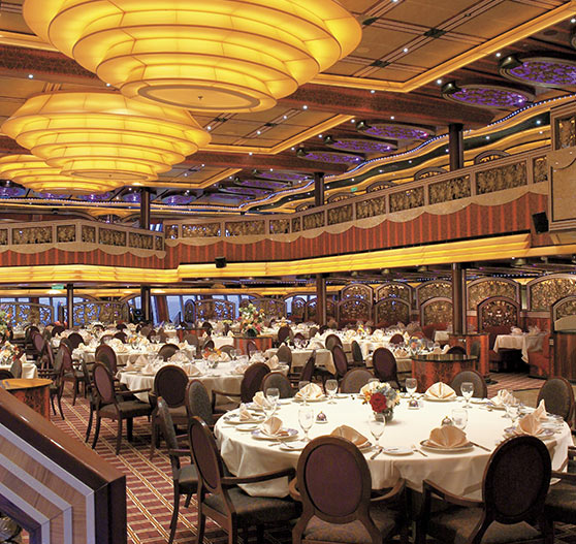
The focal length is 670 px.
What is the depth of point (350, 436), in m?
3.893
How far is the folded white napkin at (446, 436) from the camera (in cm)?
387.7
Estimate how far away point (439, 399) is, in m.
5.605
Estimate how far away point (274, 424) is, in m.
4.289
